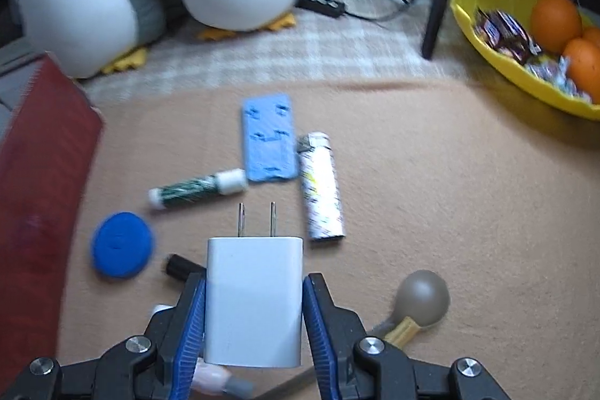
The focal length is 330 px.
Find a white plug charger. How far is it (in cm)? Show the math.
Location: (254, 303)
Opposite edges: (207, 283), (301, 286)
Apparent size = √((301 − 207)² + (286 − 283)²) = 94 px
True size ≈ 3.3 cm
Distance = focal length × true size ÷ apparent size = 330 × 3.3 ÷ 94 = 11.6 cm
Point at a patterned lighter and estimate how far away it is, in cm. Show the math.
Location: (322, 194)
Opposite edges: (301, 190), (338, 184)
Apparent size = √((338 − 301)² + (190 − 184)²) = 37 px
True size ≈ 2.6 cm
Distance = focal length × true size ÷ apparent size = 330 × 2.6 ÷ 37 = 23.2 cm
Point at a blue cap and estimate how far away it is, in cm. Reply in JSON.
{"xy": [122, 245], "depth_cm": 22.4}
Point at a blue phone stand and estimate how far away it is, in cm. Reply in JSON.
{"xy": [269, 138], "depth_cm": 25.0}
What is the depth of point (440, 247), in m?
0.197
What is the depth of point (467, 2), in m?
0.252
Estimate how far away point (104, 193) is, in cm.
26.4
